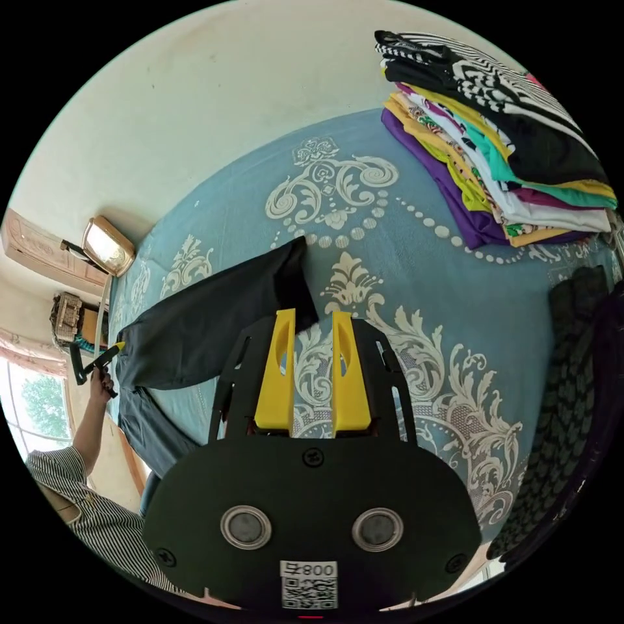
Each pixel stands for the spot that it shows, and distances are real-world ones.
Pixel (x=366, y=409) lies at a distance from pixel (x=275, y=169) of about 14 inches.
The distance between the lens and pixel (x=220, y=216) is 11 inches.
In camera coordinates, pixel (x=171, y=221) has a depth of 15 inches.
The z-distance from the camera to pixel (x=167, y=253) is 13 inches.
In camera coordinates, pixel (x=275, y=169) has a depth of 10 inches.
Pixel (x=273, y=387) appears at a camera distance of 3 inches.
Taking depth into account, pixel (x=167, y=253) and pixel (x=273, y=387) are 18 inches apart.
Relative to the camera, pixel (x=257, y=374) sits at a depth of 3 inches.
